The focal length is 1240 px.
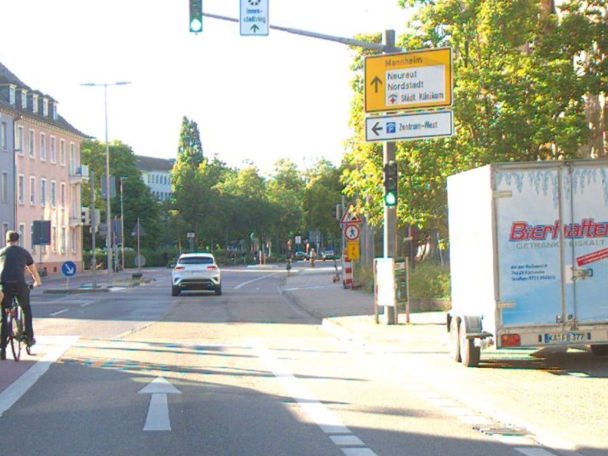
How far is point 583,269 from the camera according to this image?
15.7 metres

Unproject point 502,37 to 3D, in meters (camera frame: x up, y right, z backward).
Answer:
(3.97, 4.35, -27.36)

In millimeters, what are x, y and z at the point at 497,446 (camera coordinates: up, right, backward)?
(-1751, 1633, -10445)

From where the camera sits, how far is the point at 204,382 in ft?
50.5

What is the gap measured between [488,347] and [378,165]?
1294 centimetres

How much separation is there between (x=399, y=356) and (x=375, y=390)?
4.15 metres

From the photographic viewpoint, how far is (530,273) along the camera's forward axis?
618 inches

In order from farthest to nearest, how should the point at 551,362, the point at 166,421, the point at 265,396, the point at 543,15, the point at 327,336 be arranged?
the point at 543,15 → the point at 327,336 → the point at 551,362 → the point at 265,396 → the point at 166,421

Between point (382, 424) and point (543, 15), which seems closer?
point (382, 424)

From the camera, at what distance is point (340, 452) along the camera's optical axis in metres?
9.99

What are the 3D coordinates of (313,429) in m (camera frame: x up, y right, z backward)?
(-1.75, 0.09, -11.29)

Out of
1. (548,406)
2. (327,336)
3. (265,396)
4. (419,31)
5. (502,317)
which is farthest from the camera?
(419,31)

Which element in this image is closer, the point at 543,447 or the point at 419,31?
the point at 543,447

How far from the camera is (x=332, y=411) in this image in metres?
12.6

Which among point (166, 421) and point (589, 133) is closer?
point (166, 421)

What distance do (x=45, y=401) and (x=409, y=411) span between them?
3886 millimetres

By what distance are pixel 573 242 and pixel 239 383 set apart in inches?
179

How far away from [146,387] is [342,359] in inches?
180

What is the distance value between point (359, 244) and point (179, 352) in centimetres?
2562

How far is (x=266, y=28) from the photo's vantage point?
81.1 feet

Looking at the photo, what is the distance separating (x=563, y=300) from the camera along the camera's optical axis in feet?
51.6

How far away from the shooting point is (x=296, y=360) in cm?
1842

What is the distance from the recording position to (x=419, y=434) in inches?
436
